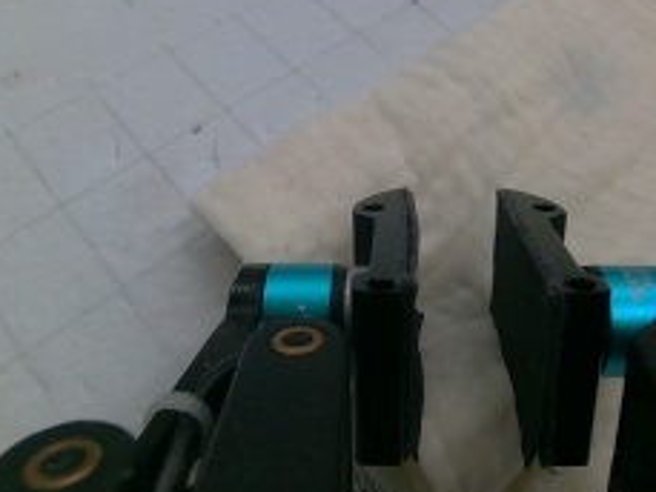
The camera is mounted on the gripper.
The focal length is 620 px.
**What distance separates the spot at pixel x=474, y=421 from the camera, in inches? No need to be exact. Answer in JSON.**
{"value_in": 4}

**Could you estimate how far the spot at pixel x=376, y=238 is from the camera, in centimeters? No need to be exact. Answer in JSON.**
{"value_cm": 9}

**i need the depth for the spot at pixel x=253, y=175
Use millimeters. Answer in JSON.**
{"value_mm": 133}

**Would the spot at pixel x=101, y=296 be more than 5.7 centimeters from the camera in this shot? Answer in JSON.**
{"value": true}

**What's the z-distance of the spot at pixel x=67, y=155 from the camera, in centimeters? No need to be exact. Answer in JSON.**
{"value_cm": 14}

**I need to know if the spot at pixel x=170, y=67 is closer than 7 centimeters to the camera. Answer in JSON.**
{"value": false}

